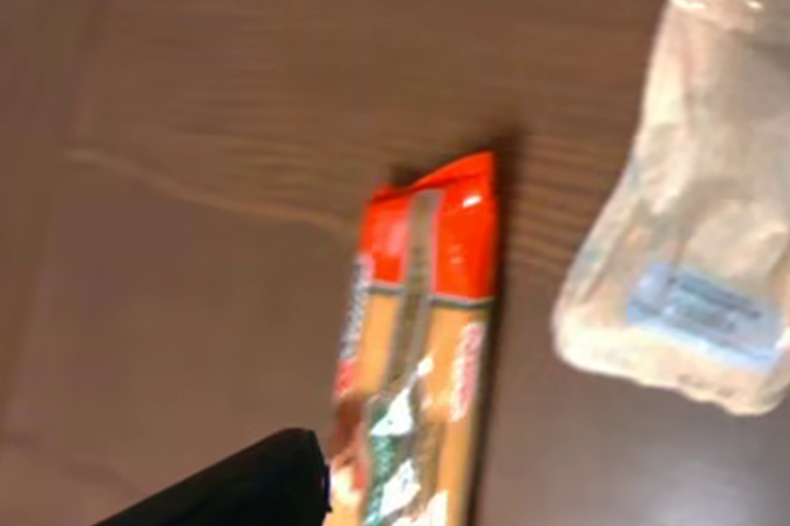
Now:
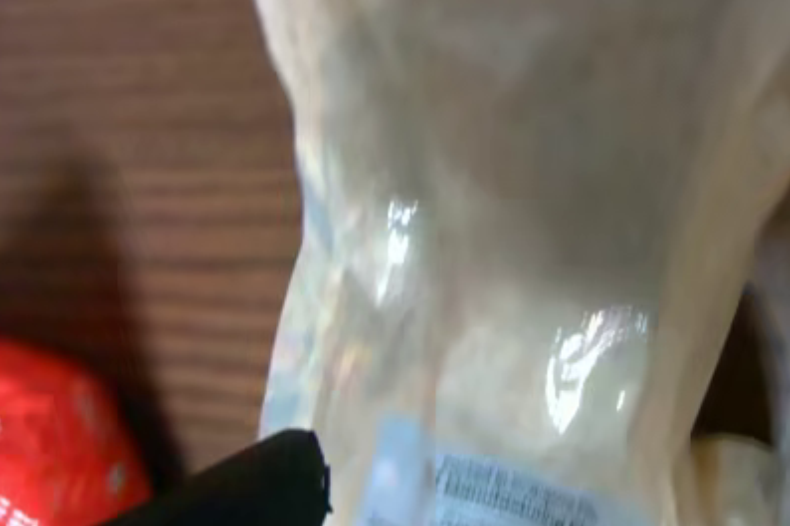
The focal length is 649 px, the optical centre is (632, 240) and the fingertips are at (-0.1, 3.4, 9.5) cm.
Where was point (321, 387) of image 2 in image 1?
[616, 245]
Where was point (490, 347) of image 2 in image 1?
[716, 229]
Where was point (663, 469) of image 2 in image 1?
[785, 283]
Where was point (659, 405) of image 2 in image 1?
[788, 260]
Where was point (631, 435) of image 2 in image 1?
[772, 274]
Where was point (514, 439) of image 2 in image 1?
[717, 269]
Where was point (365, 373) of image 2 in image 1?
[644, 240]
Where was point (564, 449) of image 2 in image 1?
[739, 276]
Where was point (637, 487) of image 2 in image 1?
[772, 294]
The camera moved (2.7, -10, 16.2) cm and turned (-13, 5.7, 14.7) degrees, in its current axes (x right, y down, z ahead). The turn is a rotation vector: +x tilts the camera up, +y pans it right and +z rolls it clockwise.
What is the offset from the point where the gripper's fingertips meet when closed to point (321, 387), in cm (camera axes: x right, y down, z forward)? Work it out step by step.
Match in image 1: (616, 245)
Lens distortion: small
Without the rotation = (616, 245) rotated by (13, -5.7, -14.7) degrees = (533, 109)
Shift in y = 109 - 387 = -278 px
Pixels from centre = 109 - 240 = -131 px
Depth = (focal length * move down - pixels from centre * move ahead) / shift = (649 * (-10) - (-131) * 16.2) / (-278) = (-6490 - (-2122.2)) / (-278) = -4367.8 / (-278) = 15.7 cm
Right of the camera = (x - centre x) * depth / focal length = (321 - 632) * 15.7 / 649 = -7.5 cm
Down from the camera = (y - centre y) * depth / focal length = (387 - 240) * 15.7 / 649 = 3.6 cm
Offset = (right, down, depth) - fingertips = (-7.5, 3.6, 15.7) - (-0.1, 3.4, 9.5) = (-7.4, 0.2, 6.2) cm
Between the fingers? no
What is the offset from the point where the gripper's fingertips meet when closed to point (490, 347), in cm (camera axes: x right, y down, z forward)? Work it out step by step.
Match in image 1: (716, 229)
Lens distortion: small
Without the rotation = (716, 229) rotated by (13, -5.7, -14.7) degrees = (628, 67)
Shift in y = 67 - 347 = -280 px
Pixels from centre = 67 - 240 = -173 px
Depth = (focal length * move down - pixels from centre * move ahead) / shift = (649 * (-10) - (-173) * 16.2) / (-280) = (-6490 - (-2802.6)) / (-280) = -3687.4 / (-280) = 13.2 cm
Right of the camera = (x - centre x) * depth / focal length = (490 - 632) * 13.2 / 649 = -2.9 cm
Down from the camera = (y - centre y) * depth / focal length = (347 - 240) * 13.2 / 649 = 2.2 cm
Offset = (right, down, depth) - fingertips = (-2.9, 2.2, 13.2) - (-0.1, 3.4, 9.5) = (-2.8, -1.2, 3.7) cm
Between the fingers? no
